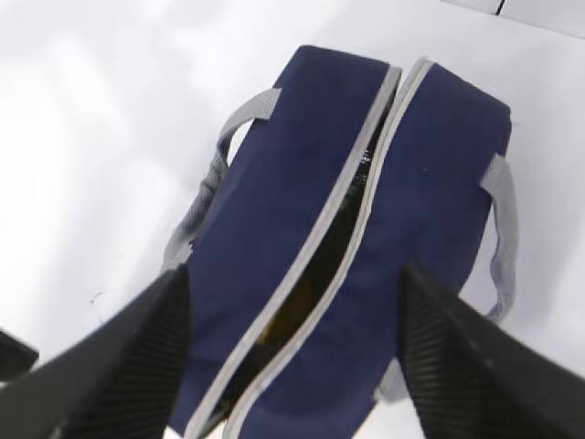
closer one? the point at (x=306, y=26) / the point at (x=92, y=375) The point at (x=92, y=375) is nearer the lens.
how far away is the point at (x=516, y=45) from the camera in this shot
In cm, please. Approximately 45.0 centimetres.
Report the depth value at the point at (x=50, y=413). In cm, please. 6.1 centimetres or so.
